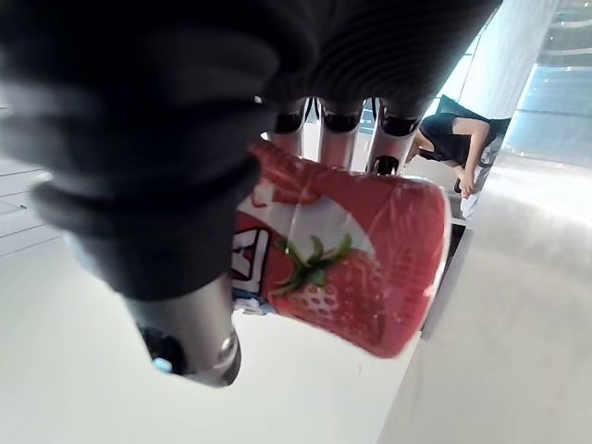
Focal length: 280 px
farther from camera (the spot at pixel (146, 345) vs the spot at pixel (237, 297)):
The spot at pixel (237, 297)
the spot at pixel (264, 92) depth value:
7 cm
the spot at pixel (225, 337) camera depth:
8 cm
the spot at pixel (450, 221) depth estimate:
9 cm
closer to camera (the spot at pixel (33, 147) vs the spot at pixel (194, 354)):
The spot at pixel (33, 147)
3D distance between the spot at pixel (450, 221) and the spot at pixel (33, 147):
10 cm
